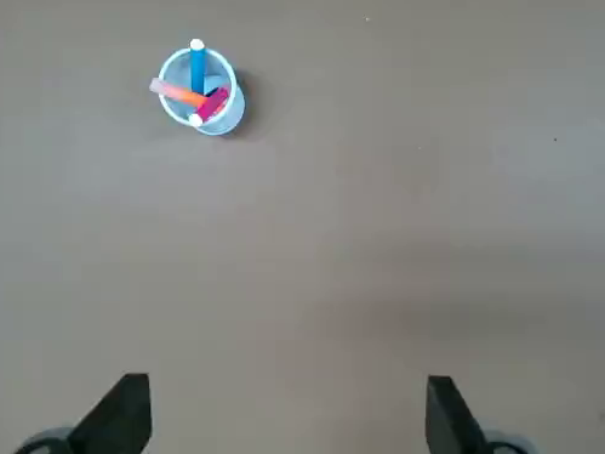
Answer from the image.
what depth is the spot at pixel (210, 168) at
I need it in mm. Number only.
641

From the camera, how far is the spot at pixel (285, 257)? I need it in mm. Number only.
647

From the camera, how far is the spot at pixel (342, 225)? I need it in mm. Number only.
642

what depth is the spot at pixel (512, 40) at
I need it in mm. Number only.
620

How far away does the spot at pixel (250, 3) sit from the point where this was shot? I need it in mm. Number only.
626

